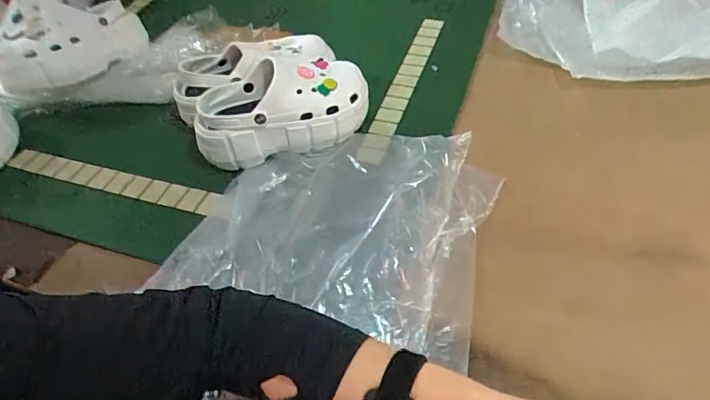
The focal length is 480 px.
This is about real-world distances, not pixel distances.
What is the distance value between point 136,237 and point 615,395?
558 mm

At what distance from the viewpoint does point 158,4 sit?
4.638 feet

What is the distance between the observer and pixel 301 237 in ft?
1.895

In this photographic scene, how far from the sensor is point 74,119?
788 mm

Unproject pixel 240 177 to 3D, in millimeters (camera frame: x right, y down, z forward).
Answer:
(-157, -31, 663)

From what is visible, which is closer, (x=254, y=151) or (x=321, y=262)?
(x=321, y=262)

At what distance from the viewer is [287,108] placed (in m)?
0.626

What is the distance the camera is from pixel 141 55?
82.5 cm

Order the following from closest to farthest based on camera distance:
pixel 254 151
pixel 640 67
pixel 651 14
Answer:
pixel 254 151 → pixel 640 67 → pixel 651 14

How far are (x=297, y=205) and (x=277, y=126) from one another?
0.113 meters

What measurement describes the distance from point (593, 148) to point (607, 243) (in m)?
0.163

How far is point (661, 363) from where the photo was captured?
1.563 ft

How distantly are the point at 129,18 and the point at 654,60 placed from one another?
0.842 m

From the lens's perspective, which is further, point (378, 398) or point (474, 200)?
point (474, 200)

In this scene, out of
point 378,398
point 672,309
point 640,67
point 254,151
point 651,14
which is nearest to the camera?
point 378,398

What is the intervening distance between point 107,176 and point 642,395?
0.691 metres

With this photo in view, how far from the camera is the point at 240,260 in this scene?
1.871ft

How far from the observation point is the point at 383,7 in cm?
109.3

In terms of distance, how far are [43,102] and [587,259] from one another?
2.704ft

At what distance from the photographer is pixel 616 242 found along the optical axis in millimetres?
570

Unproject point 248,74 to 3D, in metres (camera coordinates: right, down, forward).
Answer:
(-0.147, -0.172, 0.666)

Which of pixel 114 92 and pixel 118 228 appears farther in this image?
pixel 114 92

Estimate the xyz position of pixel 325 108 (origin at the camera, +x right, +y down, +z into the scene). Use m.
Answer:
(-0.039, -0.123, 0.651)
